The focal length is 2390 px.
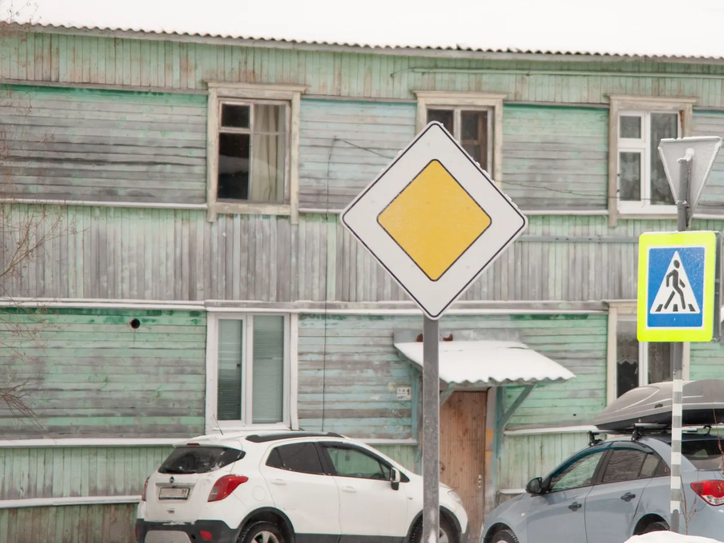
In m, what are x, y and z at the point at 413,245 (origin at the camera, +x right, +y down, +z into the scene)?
(0.18, -0.09, 8.44)

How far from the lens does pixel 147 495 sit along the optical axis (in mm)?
26981

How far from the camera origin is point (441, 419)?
36641 mm

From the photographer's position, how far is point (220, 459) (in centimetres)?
2622

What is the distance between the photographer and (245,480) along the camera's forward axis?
2596 cm

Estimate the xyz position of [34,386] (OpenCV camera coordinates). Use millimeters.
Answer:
(-4461, 1572, 32578)

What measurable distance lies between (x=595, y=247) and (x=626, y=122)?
81.6 inches

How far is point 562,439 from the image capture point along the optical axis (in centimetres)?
3620

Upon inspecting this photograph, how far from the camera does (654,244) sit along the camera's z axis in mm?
17701

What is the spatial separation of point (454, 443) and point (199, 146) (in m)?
6.10

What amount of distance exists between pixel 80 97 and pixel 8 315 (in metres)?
3.16

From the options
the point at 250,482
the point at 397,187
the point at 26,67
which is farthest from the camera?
the point at 26,67

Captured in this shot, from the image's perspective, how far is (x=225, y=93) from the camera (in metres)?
33.7

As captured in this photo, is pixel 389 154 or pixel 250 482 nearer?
pixel 250 482

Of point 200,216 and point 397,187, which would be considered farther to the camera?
point 200,216

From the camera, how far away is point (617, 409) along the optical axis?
24.4 m

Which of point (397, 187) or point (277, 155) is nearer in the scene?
point (397, 187)

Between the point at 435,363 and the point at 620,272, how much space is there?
2809 centimetres

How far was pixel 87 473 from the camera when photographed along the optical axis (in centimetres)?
3269

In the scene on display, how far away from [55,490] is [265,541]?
7027mm

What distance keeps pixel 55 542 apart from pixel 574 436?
27.5 ft

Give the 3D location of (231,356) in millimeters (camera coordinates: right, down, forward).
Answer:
(-1864, 1218, 34129)

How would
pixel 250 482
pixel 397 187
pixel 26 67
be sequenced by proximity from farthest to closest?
pixel 26 67 > pixel 250 482 > pixel 397 187
